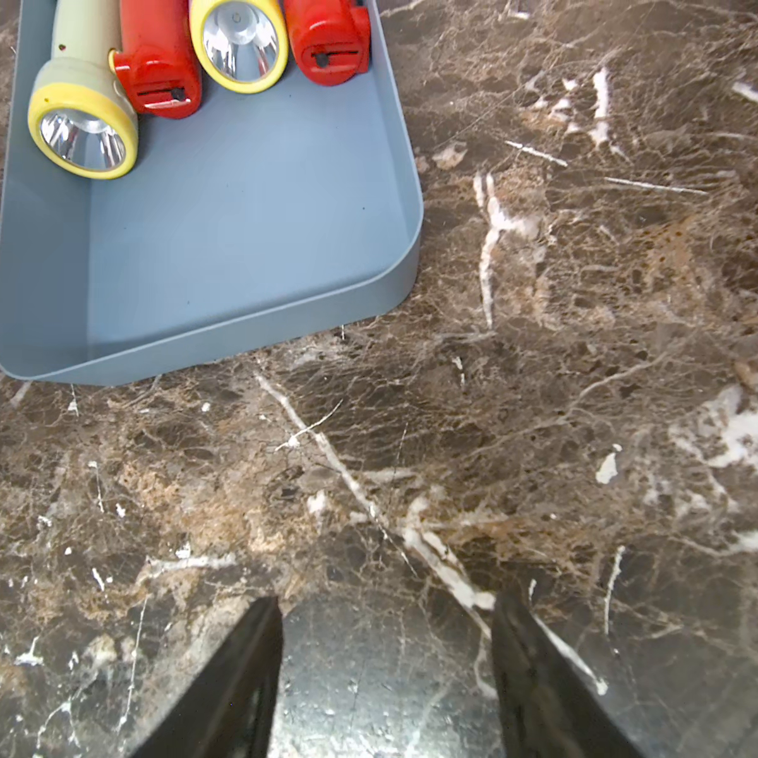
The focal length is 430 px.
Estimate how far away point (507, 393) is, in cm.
17.2
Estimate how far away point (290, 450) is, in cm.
18.4
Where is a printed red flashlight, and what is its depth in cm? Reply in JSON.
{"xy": [156, 67], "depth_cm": 21.0}
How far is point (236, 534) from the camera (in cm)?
18.0
